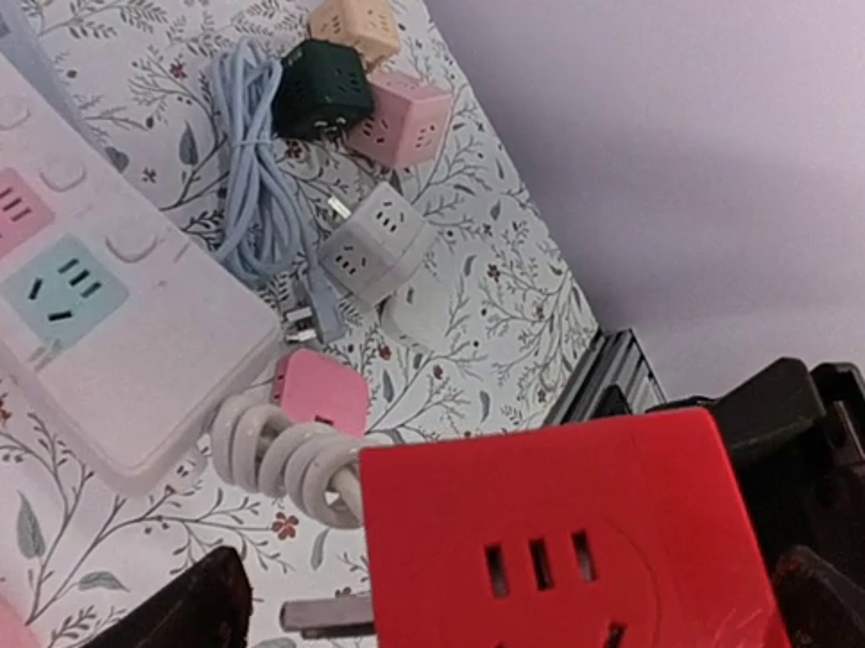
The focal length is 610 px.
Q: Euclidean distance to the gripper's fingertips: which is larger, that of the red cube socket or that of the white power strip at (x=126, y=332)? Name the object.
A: the white power strip
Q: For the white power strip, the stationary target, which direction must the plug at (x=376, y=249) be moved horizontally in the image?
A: left
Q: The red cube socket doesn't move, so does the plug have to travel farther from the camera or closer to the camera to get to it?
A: closer
